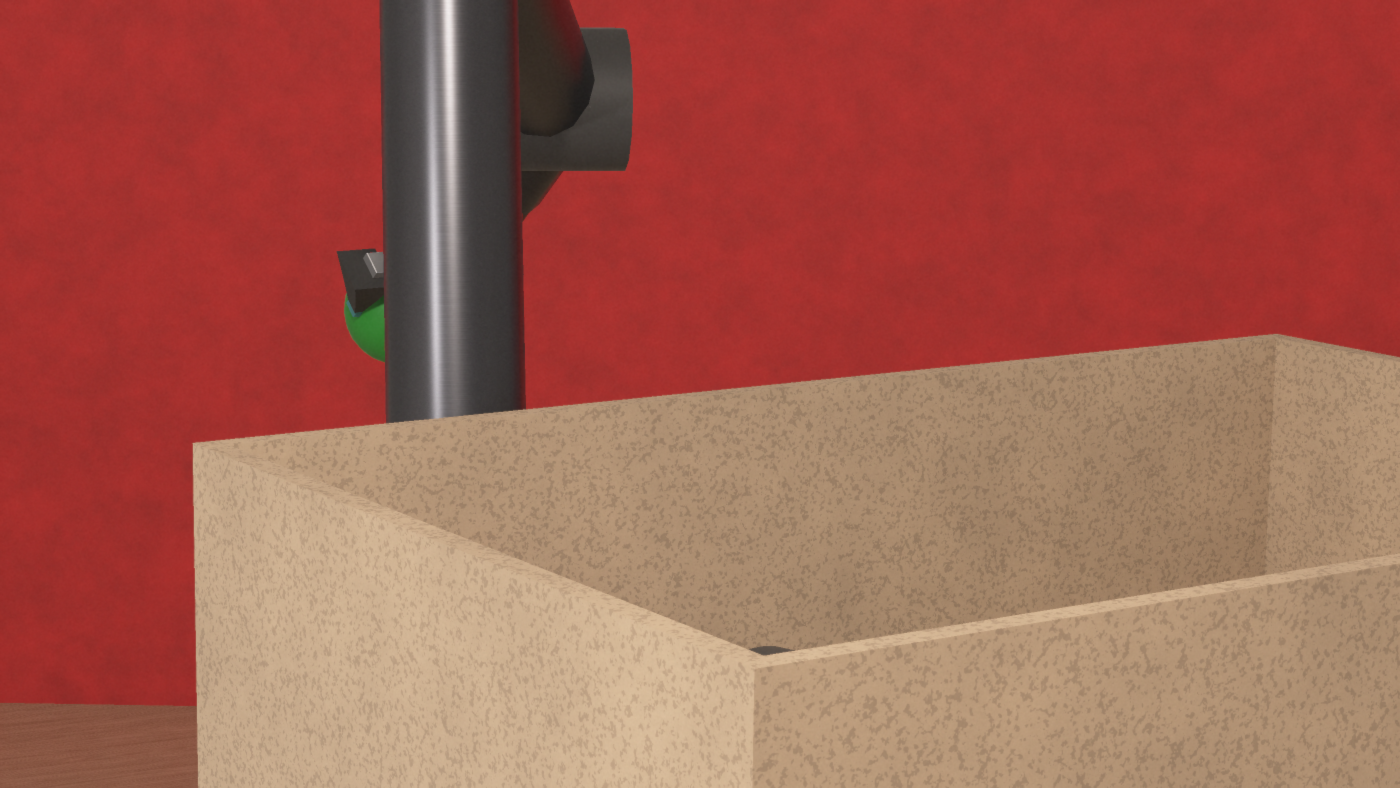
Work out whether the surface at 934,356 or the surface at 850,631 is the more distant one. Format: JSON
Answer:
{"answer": "surface at 934,356"}
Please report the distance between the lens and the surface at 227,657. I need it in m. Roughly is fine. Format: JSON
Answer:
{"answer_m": 1.2}
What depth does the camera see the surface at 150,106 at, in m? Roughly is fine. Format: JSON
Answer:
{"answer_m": 4.3}
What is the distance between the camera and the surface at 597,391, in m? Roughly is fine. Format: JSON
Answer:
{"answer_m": 4.3}
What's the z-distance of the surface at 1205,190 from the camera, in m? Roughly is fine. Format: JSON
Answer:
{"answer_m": 4.3}
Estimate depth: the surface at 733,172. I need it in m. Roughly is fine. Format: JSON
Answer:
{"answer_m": 4.3}
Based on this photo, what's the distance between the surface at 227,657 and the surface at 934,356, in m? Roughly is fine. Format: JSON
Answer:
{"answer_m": 3.2}
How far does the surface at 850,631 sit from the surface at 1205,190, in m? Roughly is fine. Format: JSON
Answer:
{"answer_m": 3.0}
